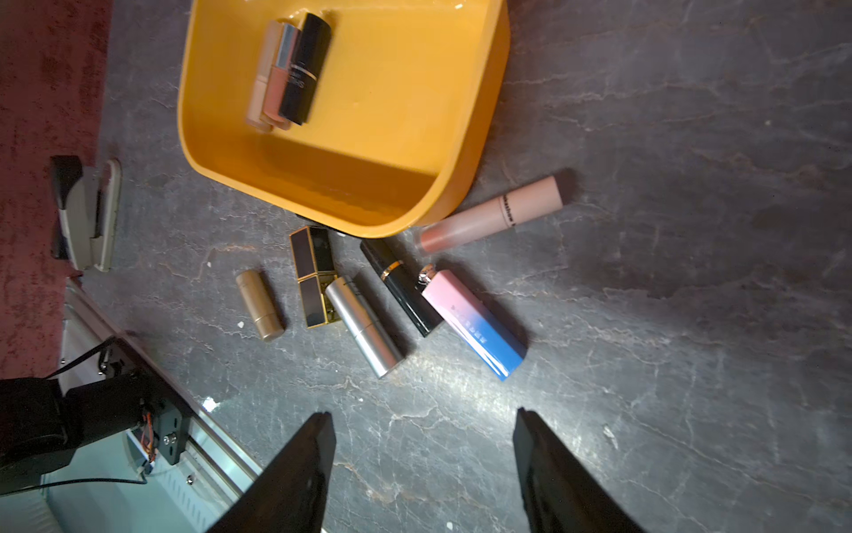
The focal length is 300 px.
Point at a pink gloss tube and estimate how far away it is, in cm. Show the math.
Pixel: (542, 196)
Endpoints: (420, 247), (575, 183)
Apparent size = √((575 − 420)² + (247 − 183)²) = 168 px
Real size ≈ 10.0 cm
Distance from the camera = focal length × real size / apparent size = 300 × 10.0 / 168 = 17.9 cm
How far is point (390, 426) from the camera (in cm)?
23.0
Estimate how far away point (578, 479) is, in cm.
6.7
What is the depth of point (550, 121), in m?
0.178
